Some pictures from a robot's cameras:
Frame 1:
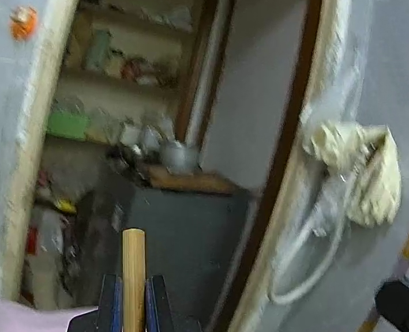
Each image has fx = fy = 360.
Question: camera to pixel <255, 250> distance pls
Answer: ~1.06 m.

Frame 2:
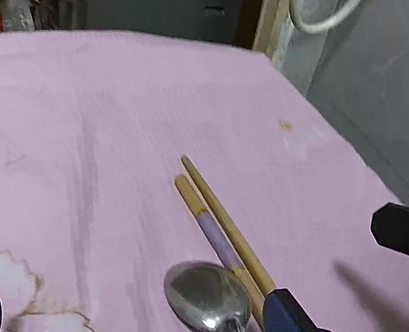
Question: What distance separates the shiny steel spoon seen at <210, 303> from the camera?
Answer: ~0.15 m.

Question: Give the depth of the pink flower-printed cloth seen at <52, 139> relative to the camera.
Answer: ~0.20 m.

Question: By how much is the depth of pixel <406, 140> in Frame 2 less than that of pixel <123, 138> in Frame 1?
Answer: 1.38 m.

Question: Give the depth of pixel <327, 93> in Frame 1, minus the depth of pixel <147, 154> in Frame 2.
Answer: 0.71 m.

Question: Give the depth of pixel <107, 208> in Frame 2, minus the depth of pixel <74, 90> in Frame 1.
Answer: -1.78 m.

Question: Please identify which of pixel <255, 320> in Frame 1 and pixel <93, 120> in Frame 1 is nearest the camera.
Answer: Pixel <255, 320> in Frame 1.

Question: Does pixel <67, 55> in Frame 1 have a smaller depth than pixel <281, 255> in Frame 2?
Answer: No.

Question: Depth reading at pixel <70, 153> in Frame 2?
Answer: ~0.20 m.

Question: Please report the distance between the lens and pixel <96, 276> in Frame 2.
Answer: ~0.14 m.

